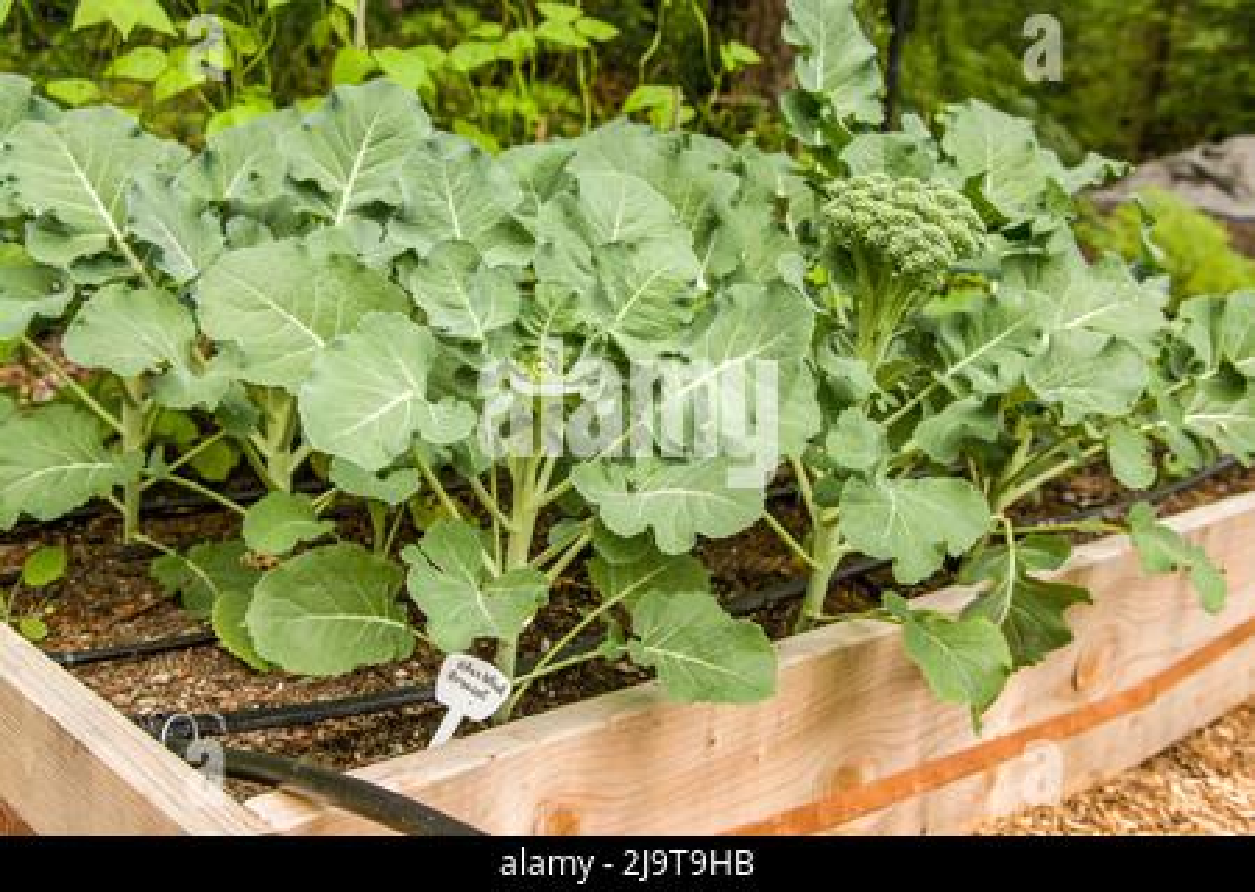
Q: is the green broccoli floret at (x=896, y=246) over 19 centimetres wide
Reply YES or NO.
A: NO
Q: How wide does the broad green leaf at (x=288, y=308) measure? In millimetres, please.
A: About 179 millimetres
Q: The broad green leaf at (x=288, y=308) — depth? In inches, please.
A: About 79.3 inches
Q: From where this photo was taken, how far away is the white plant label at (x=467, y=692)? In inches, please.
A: About 79.7 inches
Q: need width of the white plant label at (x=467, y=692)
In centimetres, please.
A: About 5.7 centimetres
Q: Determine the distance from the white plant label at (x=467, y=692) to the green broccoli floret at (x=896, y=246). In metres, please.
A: About 0.583 metres
